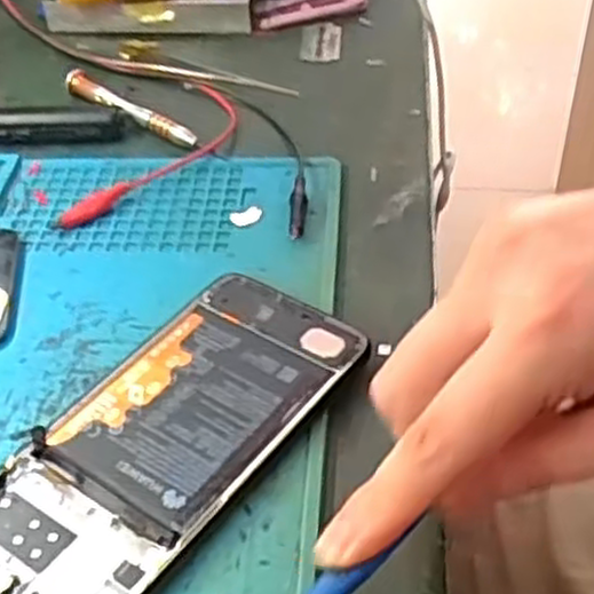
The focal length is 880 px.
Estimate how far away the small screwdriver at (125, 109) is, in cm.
46.2
